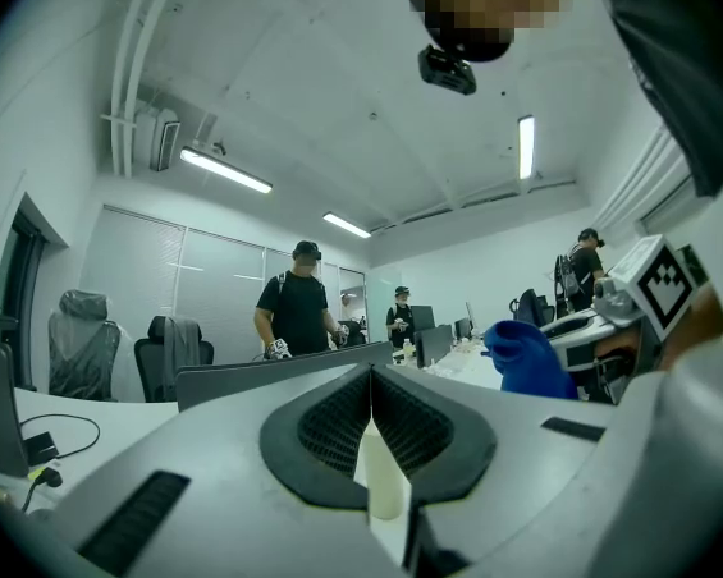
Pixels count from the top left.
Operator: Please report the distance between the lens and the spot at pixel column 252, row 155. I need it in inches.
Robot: 88.4 in
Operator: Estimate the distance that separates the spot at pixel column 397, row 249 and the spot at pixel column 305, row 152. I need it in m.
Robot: 2.874 m
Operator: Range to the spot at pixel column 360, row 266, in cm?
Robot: 448.2 cm
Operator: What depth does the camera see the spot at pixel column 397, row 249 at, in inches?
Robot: 173.5 in
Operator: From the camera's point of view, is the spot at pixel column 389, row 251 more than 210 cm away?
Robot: yes
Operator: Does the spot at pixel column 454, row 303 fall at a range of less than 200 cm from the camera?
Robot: no
